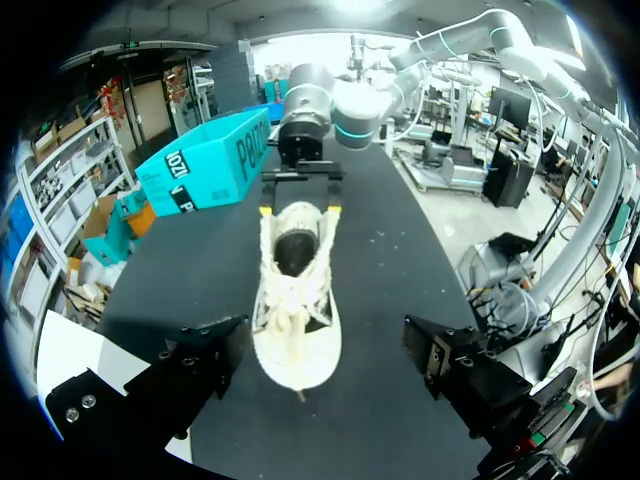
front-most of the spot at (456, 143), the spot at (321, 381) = spot at (321, 381)
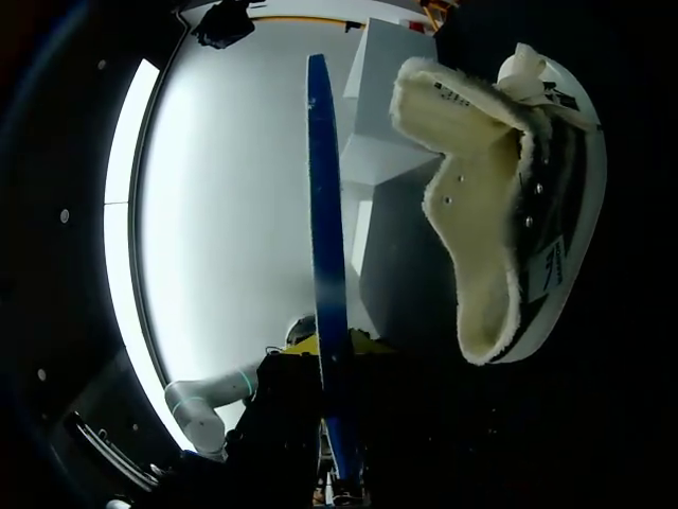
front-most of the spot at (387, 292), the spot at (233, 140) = spot at (387, 292)
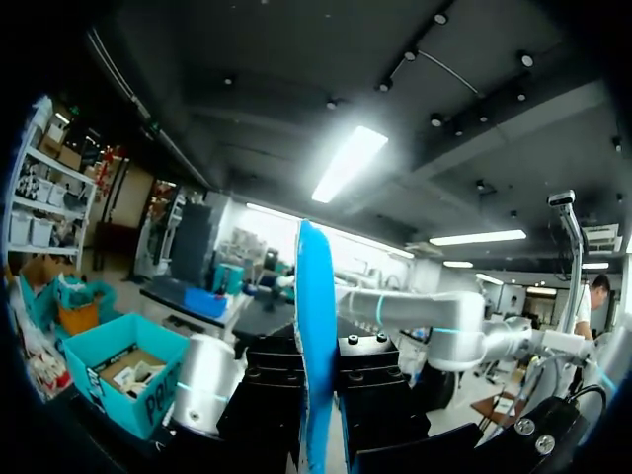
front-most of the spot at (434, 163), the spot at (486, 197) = spot at (434, 163)
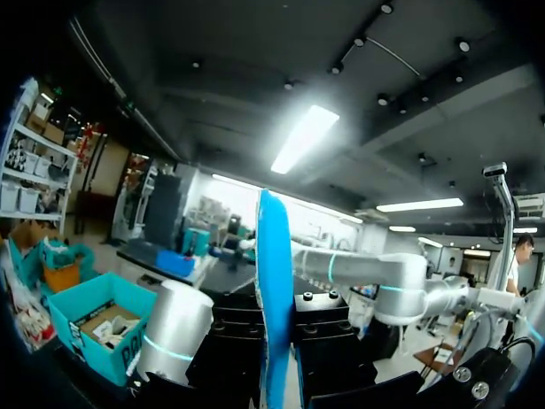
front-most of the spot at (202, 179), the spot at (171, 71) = spot at (171, 71)
